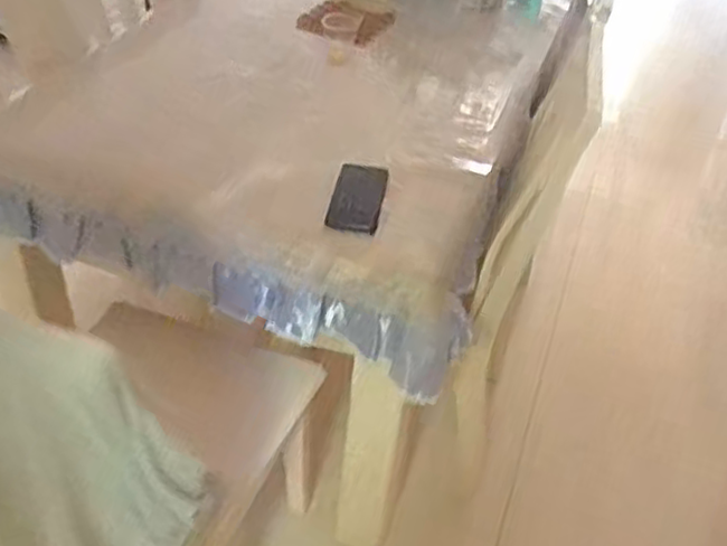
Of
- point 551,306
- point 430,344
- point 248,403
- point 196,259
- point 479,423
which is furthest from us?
point 551,306

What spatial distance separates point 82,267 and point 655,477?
1.336m

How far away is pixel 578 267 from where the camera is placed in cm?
228.5

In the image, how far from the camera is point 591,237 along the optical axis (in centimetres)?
235.8

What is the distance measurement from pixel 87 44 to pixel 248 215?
736mm

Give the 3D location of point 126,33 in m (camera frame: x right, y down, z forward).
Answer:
(-0.517, -0.524, 1.685)

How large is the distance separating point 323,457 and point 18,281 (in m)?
0.645

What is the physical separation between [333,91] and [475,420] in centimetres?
70.4

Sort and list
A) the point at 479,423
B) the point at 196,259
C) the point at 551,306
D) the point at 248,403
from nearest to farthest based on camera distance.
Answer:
the point at 196,259 → the point at 248,403 → the point at 479,423 → the point at 551,306

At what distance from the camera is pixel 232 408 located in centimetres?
137.2

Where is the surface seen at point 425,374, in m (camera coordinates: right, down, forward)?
(0.087, 0.142, 1.080)

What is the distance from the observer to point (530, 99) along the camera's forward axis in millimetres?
1572

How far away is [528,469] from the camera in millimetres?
1716

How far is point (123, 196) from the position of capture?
1243mm

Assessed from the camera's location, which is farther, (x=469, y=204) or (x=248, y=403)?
(x=248, y=403)

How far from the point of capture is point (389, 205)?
3.867 ft

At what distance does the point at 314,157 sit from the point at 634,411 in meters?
1.142

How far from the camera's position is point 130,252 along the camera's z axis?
123.7cm

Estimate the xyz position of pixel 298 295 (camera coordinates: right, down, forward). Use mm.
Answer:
(-98, 34, 1154)

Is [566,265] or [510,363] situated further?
[566,265]

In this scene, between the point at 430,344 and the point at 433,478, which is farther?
the point at 433,478

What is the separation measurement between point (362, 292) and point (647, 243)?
1.579 m

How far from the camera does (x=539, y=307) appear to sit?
2098mm
